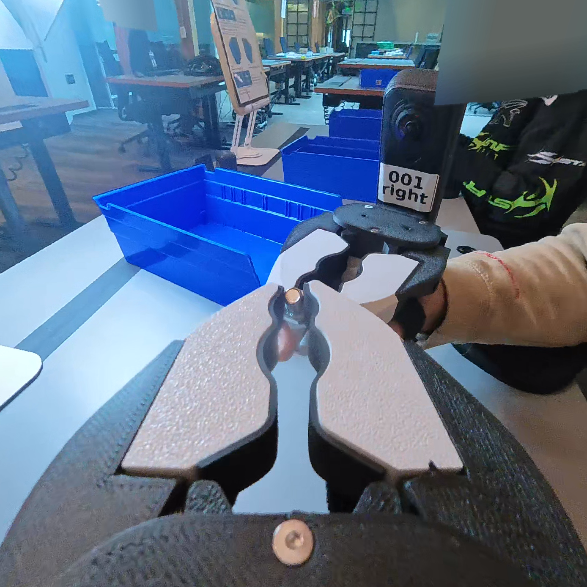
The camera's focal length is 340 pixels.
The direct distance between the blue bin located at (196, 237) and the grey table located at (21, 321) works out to 24.7 cm.
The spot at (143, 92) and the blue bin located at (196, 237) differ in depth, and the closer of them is the blue bin located at (196, 237).
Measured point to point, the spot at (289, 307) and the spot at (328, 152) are 97.7 cm apart.
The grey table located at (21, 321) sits 41.8 cm from the camera.
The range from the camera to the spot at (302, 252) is 19.3 cm.
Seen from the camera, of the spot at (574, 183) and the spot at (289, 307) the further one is the spot at (574, 183).
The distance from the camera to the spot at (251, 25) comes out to 111.2 cm.
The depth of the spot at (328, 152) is 101.9 cm.
